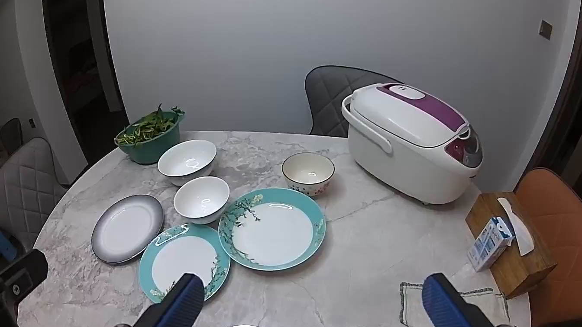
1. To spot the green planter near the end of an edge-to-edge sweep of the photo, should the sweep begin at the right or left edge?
right
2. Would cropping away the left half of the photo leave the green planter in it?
no
